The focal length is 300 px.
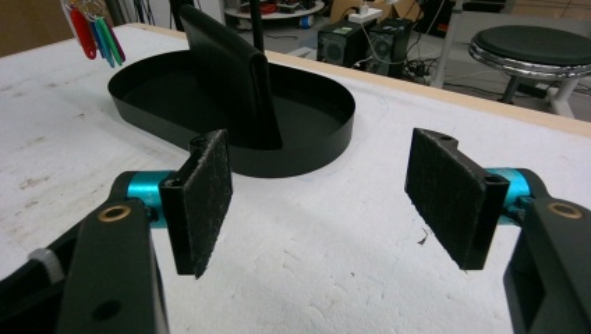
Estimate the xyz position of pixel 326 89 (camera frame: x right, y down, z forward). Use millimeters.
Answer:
(36, -87, 343)

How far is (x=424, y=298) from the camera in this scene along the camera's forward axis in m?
0.174

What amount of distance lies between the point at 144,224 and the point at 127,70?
1.237ft

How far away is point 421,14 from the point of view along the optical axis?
7.760 feet

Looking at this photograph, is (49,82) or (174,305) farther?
(49,82)

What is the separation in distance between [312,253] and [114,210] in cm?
14.6

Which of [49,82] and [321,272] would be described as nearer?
[321,272]

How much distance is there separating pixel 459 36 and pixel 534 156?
1.552 meters

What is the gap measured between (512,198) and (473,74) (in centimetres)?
220.0

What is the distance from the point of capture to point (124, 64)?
18.34 inches

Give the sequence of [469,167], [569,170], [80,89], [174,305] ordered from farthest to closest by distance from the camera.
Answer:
[80,89], [569,170], [174,305], [469,167]

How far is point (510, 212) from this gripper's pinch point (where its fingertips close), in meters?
0.059

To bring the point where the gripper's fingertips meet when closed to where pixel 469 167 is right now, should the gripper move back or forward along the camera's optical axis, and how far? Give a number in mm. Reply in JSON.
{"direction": "back", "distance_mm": 34}

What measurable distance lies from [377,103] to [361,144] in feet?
0.278

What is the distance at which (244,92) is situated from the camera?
25.0 centimetres

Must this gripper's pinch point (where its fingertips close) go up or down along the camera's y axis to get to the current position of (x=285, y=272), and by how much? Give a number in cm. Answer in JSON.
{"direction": "down", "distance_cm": 5.9}

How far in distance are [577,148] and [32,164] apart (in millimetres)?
504

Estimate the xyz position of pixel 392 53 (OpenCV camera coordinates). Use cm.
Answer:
(51.5, -60.1, 160.3)

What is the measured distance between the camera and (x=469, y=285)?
179 millimetres

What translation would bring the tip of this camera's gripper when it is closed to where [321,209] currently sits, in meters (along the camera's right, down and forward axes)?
(0.011, 0.026, 0.116)

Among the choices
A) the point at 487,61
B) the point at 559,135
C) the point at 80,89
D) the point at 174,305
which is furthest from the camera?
the point at 487,61

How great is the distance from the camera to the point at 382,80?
16.72 inches

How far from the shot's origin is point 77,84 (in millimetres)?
414

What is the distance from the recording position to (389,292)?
6.98 inches

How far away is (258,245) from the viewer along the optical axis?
205mm

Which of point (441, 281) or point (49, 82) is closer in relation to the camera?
point (441, 281)

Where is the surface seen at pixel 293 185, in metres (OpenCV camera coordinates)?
(-0.002, 0.016, 0.248)
